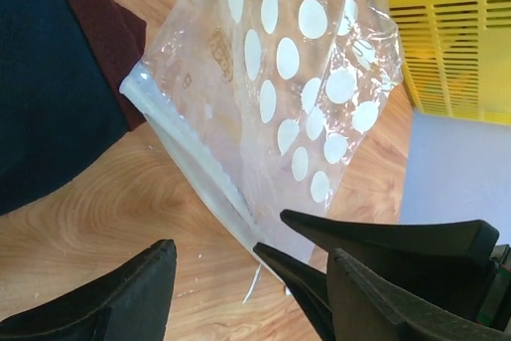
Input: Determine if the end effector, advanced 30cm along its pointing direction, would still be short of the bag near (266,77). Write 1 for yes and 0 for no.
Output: 0
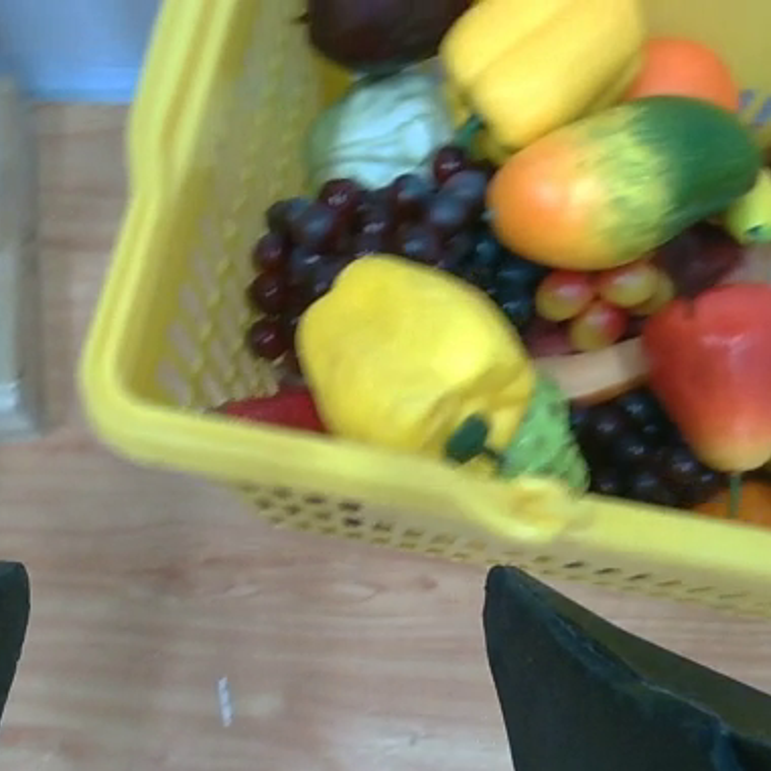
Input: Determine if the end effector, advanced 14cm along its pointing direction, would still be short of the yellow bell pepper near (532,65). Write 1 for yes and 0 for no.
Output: 1
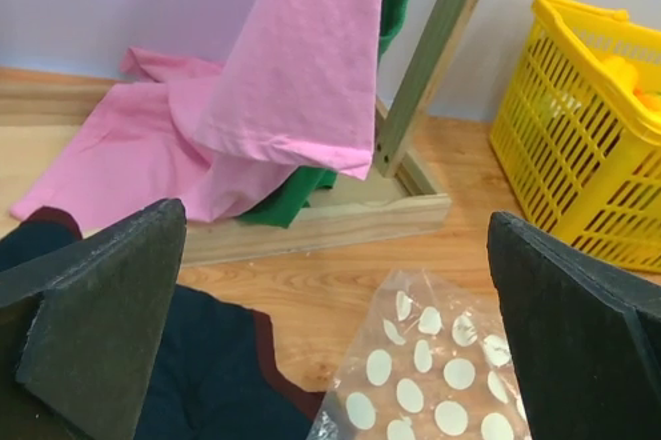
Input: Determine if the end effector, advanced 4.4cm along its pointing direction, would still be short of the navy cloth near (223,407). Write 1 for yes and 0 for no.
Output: 0
